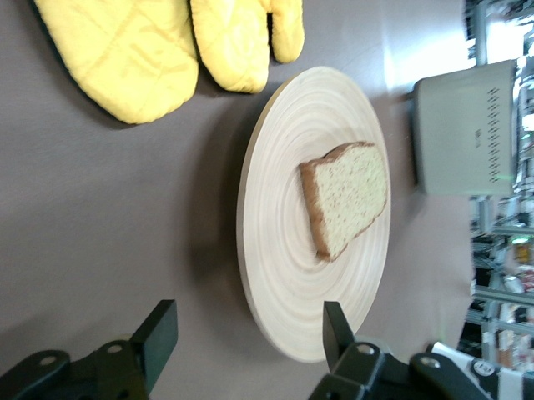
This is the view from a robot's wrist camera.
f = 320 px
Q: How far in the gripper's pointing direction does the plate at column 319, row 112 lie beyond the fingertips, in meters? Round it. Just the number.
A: 0.19
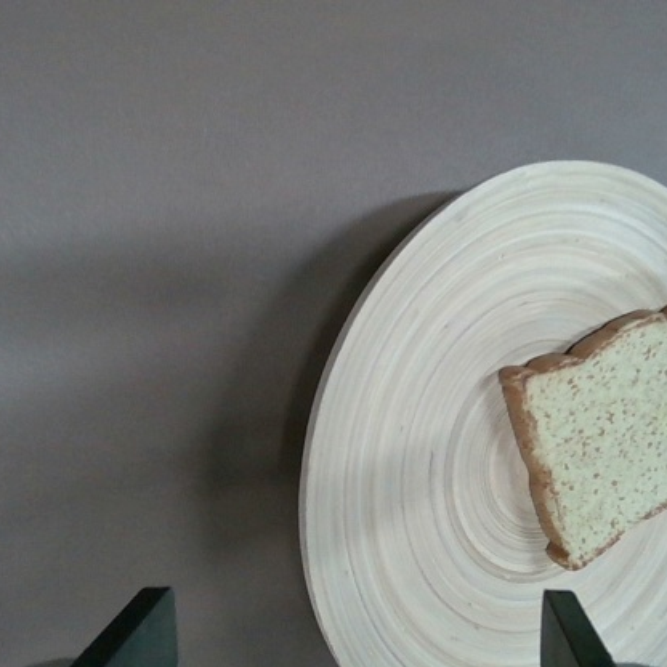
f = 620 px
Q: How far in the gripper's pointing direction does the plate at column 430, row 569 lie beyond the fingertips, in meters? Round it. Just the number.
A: 0.13
